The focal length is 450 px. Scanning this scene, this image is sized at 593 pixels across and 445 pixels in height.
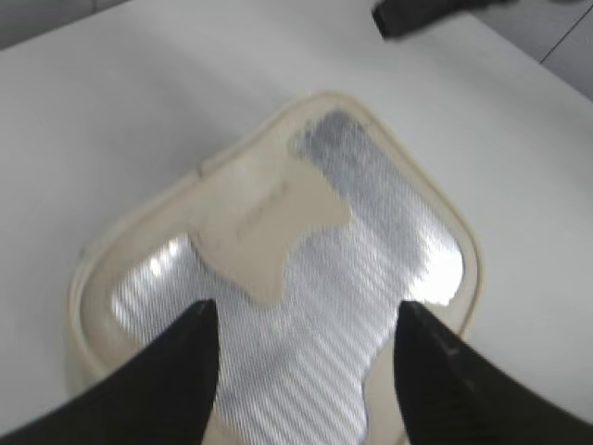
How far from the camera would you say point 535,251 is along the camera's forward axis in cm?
45.9

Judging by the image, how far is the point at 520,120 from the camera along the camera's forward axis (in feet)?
1.889

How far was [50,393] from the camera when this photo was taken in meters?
0.272

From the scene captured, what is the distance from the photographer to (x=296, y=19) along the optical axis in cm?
54.7

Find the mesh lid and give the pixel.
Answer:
(306, 307)

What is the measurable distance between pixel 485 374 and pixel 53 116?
390 mm

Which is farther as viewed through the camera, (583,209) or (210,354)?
(583,209)

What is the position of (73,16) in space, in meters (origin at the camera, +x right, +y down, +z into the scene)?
(-0.224, -0.192, 0.461)

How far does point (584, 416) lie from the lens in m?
0.374

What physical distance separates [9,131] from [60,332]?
0.170 m

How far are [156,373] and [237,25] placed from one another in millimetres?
486

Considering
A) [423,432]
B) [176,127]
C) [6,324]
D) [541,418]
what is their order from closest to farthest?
[541,418] → [423,432] → [6,324] → [176,127]

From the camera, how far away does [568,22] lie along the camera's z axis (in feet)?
2.107

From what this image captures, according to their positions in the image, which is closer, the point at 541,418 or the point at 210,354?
the point at 541,418

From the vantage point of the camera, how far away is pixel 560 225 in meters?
0.492

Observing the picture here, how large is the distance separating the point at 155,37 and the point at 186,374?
1.435 feet

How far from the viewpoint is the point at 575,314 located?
431 millimetres

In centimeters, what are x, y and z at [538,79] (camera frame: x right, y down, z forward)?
(33.9, -18.0, 64.5)
